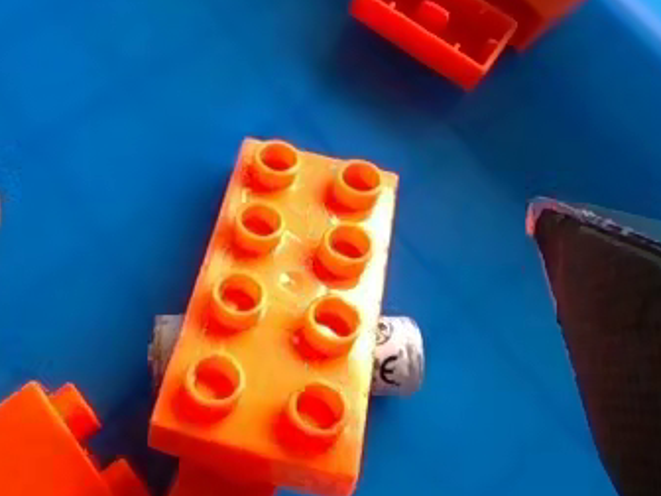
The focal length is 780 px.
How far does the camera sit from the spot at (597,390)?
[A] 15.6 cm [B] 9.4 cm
[B]

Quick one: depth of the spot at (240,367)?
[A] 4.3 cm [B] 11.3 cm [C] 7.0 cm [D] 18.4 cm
[B]

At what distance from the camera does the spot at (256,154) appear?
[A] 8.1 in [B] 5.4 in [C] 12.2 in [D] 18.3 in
[B]

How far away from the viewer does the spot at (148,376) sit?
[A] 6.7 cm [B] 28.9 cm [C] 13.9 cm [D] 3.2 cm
[C]

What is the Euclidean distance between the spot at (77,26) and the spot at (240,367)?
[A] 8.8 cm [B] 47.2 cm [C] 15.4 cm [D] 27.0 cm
[A]

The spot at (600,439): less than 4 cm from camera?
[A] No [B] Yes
[A]

